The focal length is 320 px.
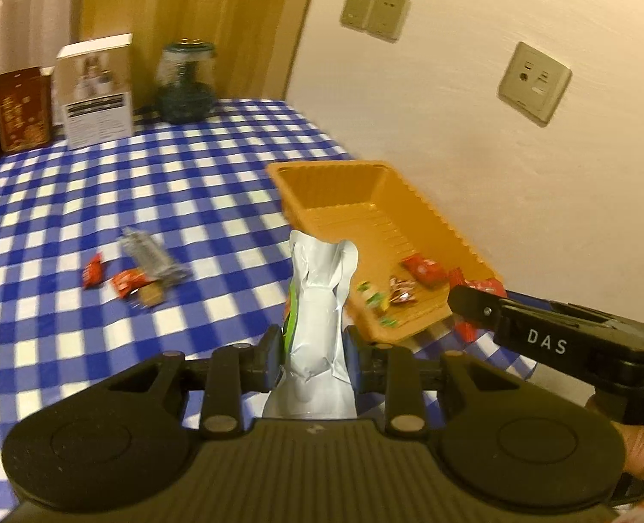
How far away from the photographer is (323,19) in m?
0.573

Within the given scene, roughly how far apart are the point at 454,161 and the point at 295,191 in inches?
9.72

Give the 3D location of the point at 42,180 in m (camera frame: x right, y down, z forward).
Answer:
(-0.453, -0.129, 0.356)

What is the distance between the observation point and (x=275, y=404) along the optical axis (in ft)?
0.424

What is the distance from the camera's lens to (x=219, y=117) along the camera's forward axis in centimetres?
61.5

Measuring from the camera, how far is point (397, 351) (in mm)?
97

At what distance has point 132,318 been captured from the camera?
274 mm

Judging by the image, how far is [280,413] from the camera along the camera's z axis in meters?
0.126

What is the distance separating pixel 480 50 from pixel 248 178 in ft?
1.343

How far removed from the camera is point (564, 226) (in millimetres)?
326

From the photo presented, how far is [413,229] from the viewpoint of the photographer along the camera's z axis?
0.459m

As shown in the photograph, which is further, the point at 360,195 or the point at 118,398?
the point at 360,195

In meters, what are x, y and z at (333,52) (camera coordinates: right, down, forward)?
(0.029, -0.448, 0.583)

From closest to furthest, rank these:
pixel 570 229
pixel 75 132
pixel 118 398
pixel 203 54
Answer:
pixel 118 398 → pixel 570 229 → pixel 75 132 → pixel 203 54

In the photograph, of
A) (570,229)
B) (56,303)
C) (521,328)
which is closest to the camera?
(521,328)

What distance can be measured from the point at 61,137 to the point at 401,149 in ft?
2.176

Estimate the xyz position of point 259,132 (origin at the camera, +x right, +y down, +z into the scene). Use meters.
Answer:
(-0.126, -0.261, 0.603)

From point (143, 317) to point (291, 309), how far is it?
0.204m

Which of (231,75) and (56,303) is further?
(231,75)

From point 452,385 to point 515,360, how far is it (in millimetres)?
371

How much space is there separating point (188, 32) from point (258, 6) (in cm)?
16.9

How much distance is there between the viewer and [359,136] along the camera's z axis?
1.959ft

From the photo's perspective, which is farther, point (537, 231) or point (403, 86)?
point (403, 86)
